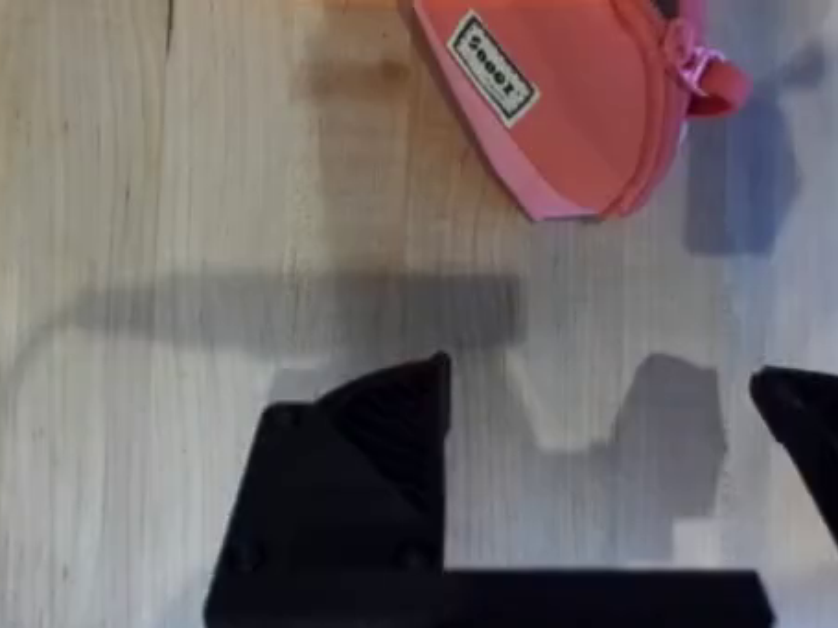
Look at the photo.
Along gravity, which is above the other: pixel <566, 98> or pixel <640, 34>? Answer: pixel <640, 34>
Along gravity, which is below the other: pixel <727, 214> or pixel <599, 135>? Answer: pixel <727, 214>
